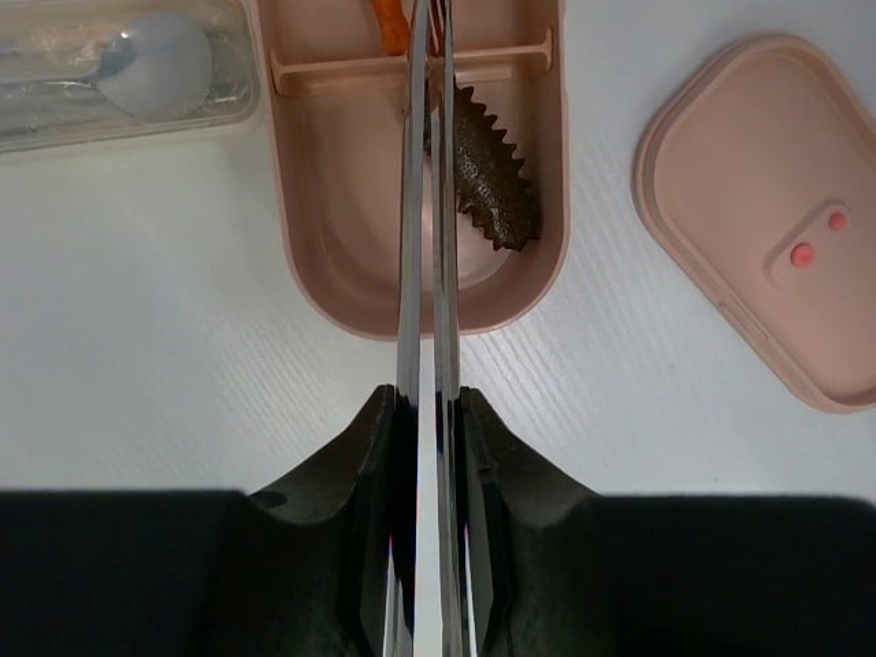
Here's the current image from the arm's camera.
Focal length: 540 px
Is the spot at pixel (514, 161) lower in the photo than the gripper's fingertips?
no
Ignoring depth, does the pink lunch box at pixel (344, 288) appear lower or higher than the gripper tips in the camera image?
higher
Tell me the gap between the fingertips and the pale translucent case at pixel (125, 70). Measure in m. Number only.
0.165
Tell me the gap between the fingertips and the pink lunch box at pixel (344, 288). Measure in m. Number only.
0.093
